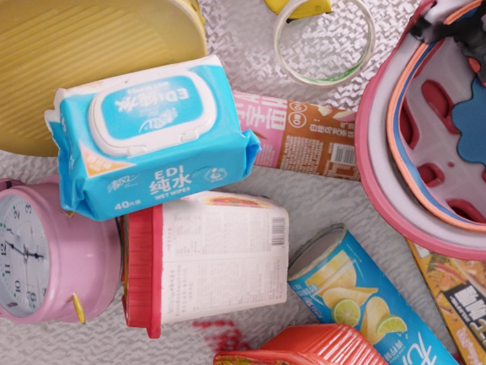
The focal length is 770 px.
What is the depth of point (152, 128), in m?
0.519
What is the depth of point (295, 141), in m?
0.608
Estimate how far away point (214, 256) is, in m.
0.560
